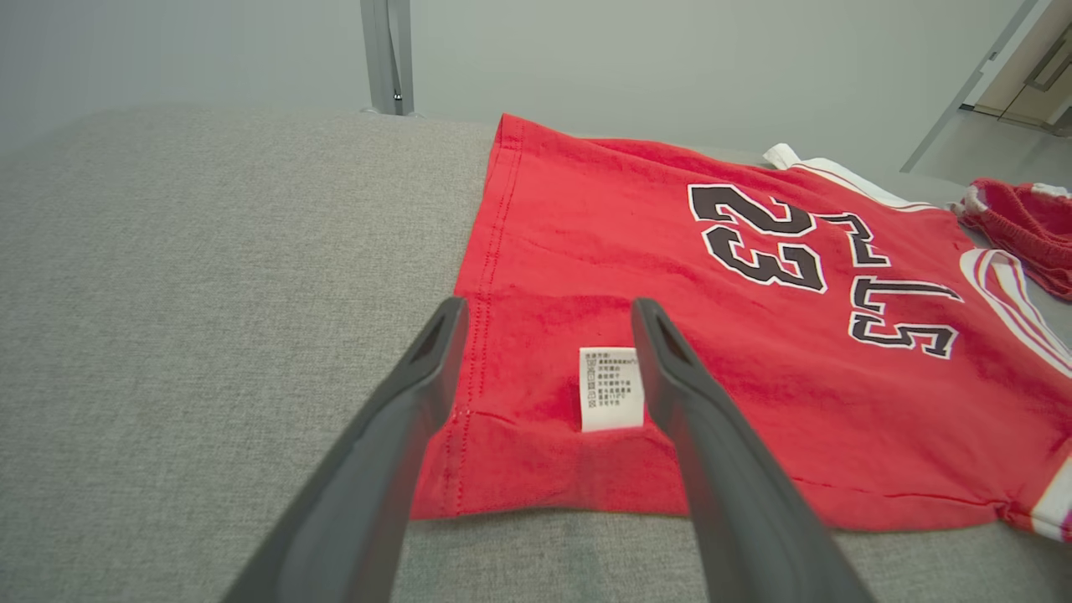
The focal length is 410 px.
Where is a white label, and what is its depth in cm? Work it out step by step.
Position in the image: (611, 388)
Opposite edges: (609, 348), (613, 429)
Size in the image = √((613 - 609)² + (429 - 348)²) = 81 px
Actual size ≈ 3.0 cm
Depth = focal length × actual size / size in the image = 410 × 3.0 / 81 = 15.2 cm
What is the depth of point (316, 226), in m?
0.22
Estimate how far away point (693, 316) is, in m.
0.20
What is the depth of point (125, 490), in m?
0.13
